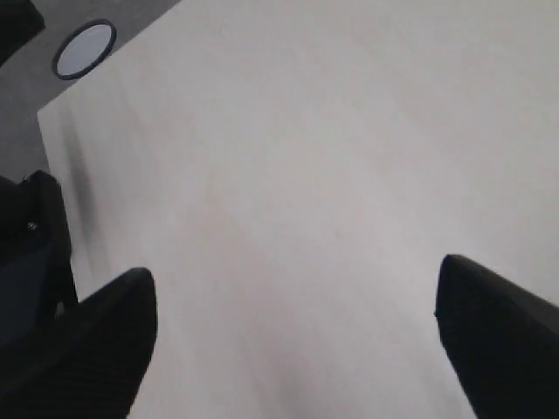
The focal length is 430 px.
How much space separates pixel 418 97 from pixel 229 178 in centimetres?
19.2

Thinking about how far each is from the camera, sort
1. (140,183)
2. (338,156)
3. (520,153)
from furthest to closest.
(140,183) > (338,156) > (520,153)

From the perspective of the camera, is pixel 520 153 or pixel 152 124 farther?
pixel 152 124

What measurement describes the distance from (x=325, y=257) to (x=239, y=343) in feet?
0.316

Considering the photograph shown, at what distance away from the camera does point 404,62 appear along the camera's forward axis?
41.1 centimetres

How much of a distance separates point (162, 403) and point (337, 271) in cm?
17.3

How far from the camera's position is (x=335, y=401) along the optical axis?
0.987ft

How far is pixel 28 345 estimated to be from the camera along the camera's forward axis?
0.077 m

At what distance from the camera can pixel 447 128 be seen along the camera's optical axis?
364mm

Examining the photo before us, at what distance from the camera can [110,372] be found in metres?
0.093

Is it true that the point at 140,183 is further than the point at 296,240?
Yes

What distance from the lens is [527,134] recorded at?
336mm

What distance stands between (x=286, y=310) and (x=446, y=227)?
13.9cm

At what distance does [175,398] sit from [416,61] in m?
0.361

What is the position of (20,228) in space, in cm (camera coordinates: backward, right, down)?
(-45.1, -26.8, 3.7)

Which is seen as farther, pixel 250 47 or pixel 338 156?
pixel 250 47

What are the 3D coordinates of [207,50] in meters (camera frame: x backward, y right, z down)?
(-0.531, -0.087, -0.175)

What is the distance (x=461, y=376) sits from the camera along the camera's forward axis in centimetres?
10.7

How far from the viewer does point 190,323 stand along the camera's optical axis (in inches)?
14.50

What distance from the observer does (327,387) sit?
1.006 feet

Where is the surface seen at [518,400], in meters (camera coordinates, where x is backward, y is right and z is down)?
(-0.082, 0.045, 0.039)

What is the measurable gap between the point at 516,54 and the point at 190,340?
36.6 cm

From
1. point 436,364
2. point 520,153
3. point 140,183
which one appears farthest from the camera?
point 140,183
